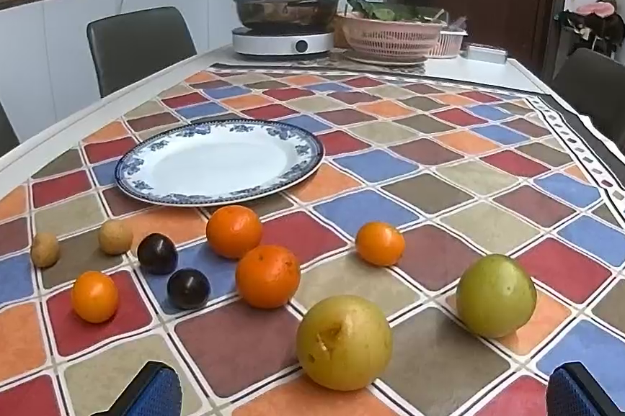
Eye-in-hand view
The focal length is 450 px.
Relative to the blue-rimmed white plate at (227, 162), the yellow-green fruit at (343, 334) in camera depth is closer.
Vertical direction of the small brown fruit at (114, 236) from the yellow-green fruit at (343, 334) in the frame: up
toward the blue-rimmed white plate at (227, 162), the camera-relative depth direction for the small brown fruit at (114, 236): farther
Relative to the blue-rimmed white plate at (227, 162), the yellow-green fruit at (343, 334) is on the right in the image.
Moving the small brown fruit at (114, 236) over to the blue-rimmed white plate at (227, 162) requires a horizontal shift in the frame to the right.
